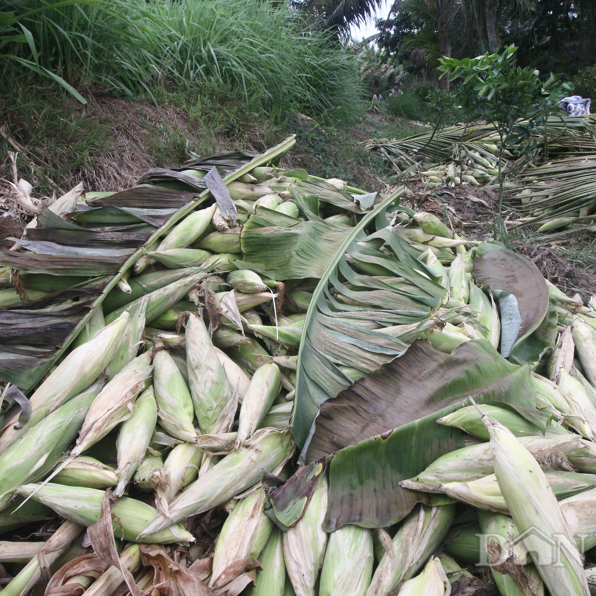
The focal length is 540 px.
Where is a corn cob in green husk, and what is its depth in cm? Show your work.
Position in the image: (90, 513)
Edges: (17, 488), (192, 539)
Apparent size = √((192 - 17)² + (539 - 488)²) = 182 px
True size ≈ 22.7 cm
Distance from the camera = focal length · true size / apparent size = 540 · 22.7 / 182 = 67.4 cm
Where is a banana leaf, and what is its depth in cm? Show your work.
Position in the image: (359, 306)
Edges: (294, 440), (402, 188)
Apparent size = √((402 - 294)² + (440 - 188)²) = 274 px
True size ≈ 53.2 cm
Distance from the camera = focal length · true size / apparent size = 540 · 53.2 / 274 = 104.8 cm
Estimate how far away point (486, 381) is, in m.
0.871
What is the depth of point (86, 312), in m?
0.906
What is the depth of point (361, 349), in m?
0.953
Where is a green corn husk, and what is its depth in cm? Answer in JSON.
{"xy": [494, 496], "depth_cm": 66.4}
